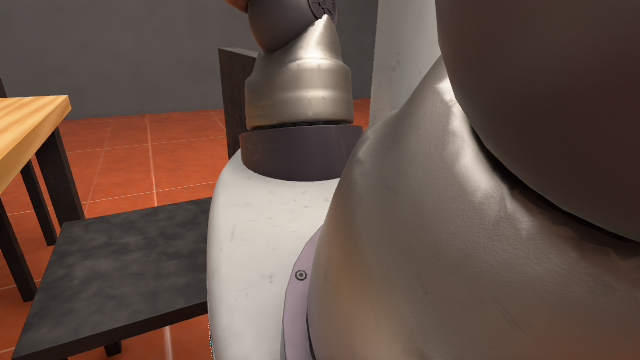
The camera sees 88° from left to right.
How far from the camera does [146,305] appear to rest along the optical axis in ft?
2.121

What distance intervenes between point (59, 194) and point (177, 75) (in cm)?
328.5

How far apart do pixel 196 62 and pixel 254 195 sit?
4.320 m

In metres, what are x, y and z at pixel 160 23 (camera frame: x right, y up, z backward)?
(-1.815, 1.781, -3.818)

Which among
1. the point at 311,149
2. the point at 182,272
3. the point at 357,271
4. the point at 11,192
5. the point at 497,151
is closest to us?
the point at 497,151

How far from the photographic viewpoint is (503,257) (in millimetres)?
71

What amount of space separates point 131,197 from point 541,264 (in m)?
2.353

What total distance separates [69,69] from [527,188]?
4.629m

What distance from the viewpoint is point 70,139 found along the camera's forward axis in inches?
122.69

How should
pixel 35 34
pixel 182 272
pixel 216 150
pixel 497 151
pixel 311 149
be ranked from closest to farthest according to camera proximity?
pixel 497 151
pixel 311 149
pixel 182 272
pixel 216 150
pixel 35 34

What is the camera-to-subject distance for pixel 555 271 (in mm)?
63

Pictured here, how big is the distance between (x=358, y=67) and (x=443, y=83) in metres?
5.341

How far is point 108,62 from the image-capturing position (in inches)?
147.25

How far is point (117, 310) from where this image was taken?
63.4 cm

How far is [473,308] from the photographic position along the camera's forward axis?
2.84 inches

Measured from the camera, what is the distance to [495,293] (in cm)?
6.9

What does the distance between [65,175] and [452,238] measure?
144.0 centimetres

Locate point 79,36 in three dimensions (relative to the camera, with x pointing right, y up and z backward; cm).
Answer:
(-254.2, 151.7, -354.7)

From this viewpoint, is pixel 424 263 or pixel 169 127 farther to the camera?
pixel 169 127

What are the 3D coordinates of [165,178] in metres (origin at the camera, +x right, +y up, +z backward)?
(-1.083, 0.011, -2.353)

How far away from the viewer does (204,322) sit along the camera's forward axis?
1206mm

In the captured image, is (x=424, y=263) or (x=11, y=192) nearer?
(x=424, y=263)

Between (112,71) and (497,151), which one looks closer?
(497,151)
